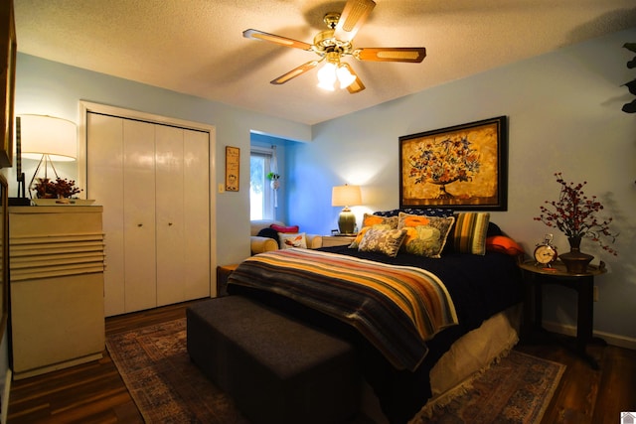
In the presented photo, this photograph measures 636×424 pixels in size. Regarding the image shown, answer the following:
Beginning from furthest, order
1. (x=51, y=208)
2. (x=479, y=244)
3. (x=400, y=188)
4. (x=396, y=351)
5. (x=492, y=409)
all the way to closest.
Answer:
(x=400, y=188)
(x=479, y=244)
(x=51, y=208)
(x=492, y=409)
(x=396, y=351)

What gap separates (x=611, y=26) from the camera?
2154 millimetres

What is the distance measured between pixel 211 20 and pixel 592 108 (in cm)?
290

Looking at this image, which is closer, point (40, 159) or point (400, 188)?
point (40, 159)

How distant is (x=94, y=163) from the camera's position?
2.81m

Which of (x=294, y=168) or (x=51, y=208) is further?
(x=294, y=168)

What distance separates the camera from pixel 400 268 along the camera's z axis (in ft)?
6.03

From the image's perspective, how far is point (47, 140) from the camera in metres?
2.20

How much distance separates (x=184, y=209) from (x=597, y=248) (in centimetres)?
382

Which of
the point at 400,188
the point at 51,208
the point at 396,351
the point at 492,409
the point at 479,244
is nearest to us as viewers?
the point at 396,351

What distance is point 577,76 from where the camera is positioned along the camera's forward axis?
7.80 ft

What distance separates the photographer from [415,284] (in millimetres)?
1593

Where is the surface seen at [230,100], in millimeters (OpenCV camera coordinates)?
(-1048, -1327, 3574)

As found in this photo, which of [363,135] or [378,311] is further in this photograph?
[363,135]

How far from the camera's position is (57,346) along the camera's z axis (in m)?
1.98

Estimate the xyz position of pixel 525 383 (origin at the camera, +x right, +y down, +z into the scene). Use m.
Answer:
(1.24, 1.03, 1.79)

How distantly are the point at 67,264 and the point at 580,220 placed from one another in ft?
12.0

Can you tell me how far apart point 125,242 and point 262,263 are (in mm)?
1707

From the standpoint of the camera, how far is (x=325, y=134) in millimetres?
4516

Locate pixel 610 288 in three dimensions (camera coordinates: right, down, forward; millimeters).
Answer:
(2209, 578, 2264)

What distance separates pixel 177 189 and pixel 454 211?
299 centimetres

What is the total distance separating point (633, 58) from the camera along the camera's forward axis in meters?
2.06

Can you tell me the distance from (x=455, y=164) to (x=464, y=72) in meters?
0.87
